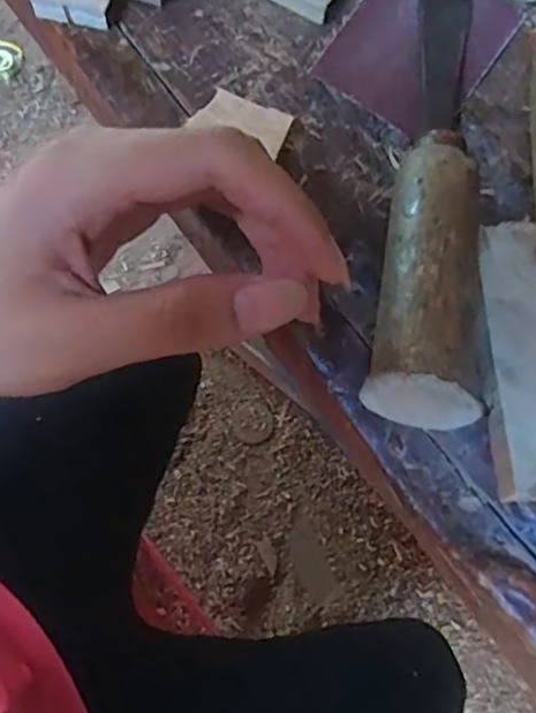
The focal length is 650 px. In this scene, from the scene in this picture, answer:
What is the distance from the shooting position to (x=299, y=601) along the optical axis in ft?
3.45

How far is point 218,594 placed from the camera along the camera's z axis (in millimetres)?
1044

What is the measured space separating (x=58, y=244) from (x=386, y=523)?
3.319 ft

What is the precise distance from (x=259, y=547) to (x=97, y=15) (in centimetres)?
93.1

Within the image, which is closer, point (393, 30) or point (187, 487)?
point (393, 30)

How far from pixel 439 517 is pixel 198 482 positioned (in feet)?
2.98

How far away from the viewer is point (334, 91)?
28.2cm

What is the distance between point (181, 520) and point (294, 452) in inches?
8.71

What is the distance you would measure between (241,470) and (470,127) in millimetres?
900

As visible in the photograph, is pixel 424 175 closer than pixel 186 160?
No

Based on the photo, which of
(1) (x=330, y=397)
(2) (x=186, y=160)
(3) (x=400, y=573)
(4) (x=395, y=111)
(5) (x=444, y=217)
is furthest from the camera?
(3) (x=400, y=573)

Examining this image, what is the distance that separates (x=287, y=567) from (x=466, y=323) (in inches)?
36.88

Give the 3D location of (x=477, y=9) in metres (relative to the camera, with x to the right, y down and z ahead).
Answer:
(0.100, -0.165, 0.301)

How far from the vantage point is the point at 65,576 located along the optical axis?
1.815 ft

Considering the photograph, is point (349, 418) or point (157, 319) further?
point (349, 418)

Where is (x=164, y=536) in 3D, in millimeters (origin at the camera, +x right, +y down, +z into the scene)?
(-168, 289, 1074)

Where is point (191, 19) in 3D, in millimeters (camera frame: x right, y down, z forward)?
(-35, -154, 289)

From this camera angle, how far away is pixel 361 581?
108.0cm

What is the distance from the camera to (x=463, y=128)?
0.28 meters

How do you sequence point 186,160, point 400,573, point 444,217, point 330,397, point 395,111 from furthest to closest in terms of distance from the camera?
point 400,573 > point 395,111 > point 330,397 > point 444,217 > point 186,160

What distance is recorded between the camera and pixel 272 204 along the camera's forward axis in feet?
0.57

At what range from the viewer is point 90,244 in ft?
0.63

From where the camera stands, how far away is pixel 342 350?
0.24m
